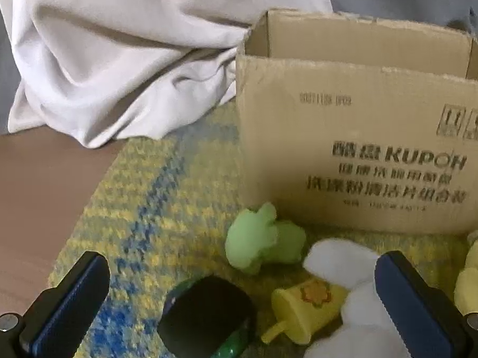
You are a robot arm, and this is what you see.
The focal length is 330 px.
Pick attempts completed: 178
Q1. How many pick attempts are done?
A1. 178 pick attempts have been completed.

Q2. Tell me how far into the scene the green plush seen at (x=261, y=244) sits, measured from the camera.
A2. 231 millimetres

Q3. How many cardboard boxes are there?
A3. There is one cardboard box.

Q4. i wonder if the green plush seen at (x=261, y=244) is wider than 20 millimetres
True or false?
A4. True

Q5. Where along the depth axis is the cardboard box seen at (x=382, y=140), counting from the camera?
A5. 204 millimetres

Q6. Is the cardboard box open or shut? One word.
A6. Open

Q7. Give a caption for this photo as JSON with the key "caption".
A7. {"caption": "Soft toys on a patterned mat beside a cardboard box and a pale cloth"}

